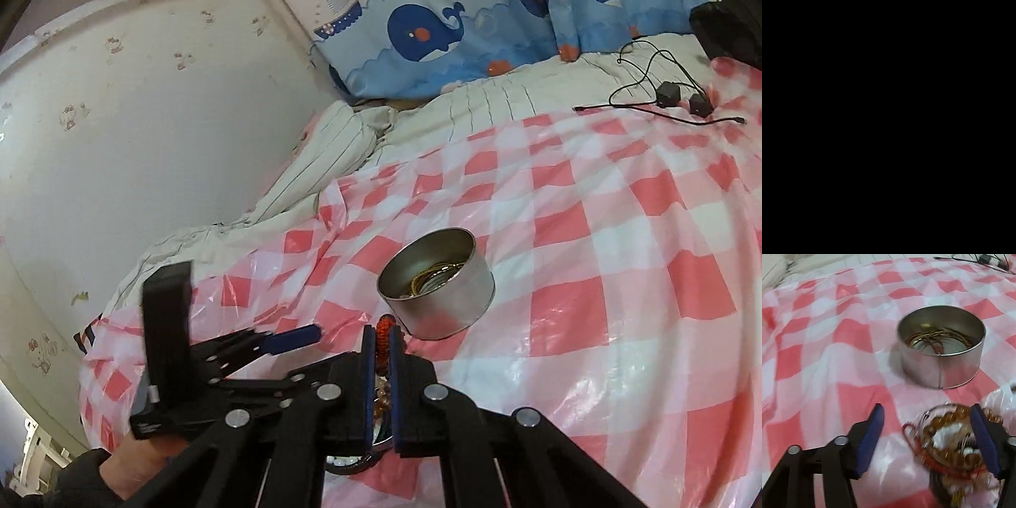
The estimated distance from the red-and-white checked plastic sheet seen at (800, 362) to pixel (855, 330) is 8.3 centimetres.
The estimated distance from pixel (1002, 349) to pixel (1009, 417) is 9.6 centimetres.
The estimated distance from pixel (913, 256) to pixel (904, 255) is 3.7 centimetres.
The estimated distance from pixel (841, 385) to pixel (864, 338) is 8.8 centimetres.
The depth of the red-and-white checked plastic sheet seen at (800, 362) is 19.9 centimetres.
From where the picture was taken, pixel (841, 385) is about 15.3 centimetres away.
